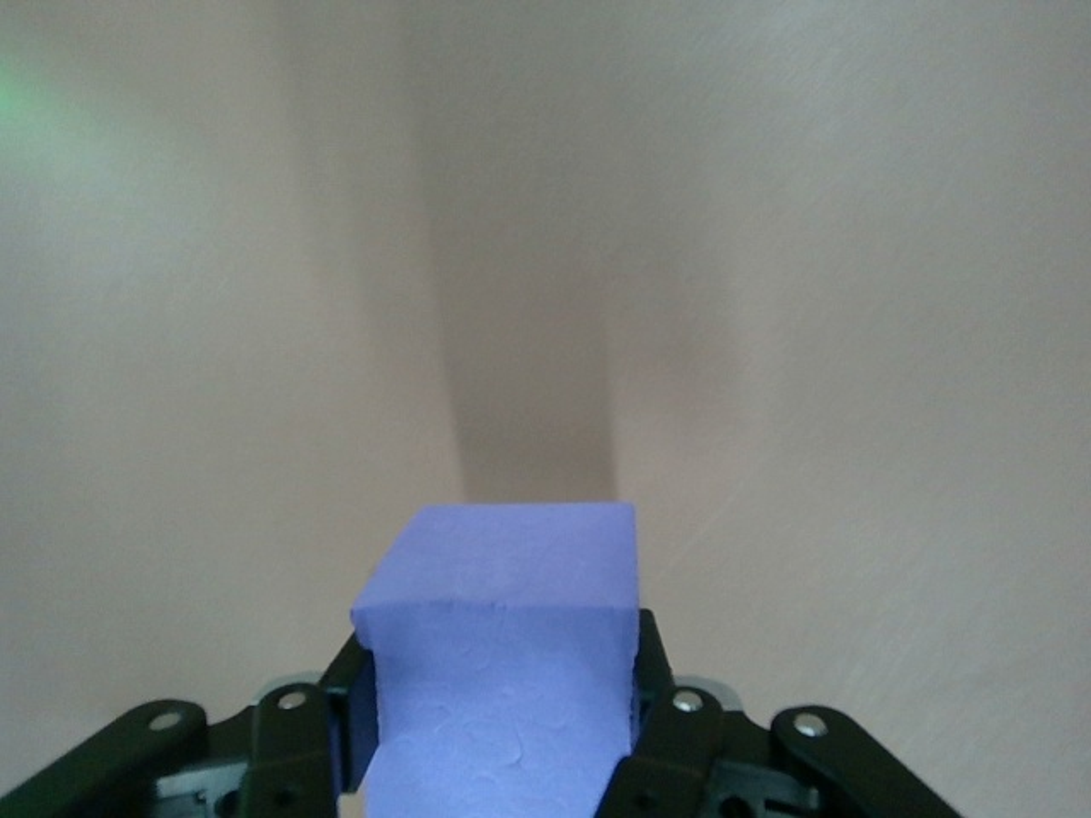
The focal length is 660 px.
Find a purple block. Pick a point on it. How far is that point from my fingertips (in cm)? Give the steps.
Where the fingertips would meet: pixel (509, 666), depth: about 16.4 cm
Purple block: pixel (498, 612), depth: about 13.0 cm
Ahead = object depth - fingertip depth = 13.0 - 16.4 = -3.4 cm
Right of the fingertips: about 0.0 cm
Down from the fingertips: about -2.4 cm
Straight-line distance = sqrt(ahead^2 + right^2 + down^2) = sqrt((-3.4)^2 + 0.0^2 + (-2.4)^2) = 4.2 cm
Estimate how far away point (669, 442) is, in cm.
25.4
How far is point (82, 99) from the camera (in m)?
0.32
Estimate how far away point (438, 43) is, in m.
0.27
